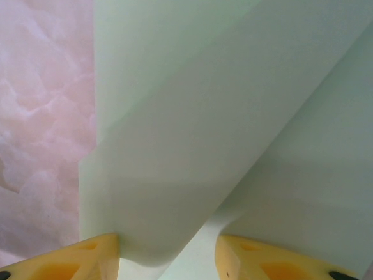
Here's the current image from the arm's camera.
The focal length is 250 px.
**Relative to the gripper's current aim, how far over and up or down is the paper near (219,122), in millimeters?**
14 to the right, then 48 up

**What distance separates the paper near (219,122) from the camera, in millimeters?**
74

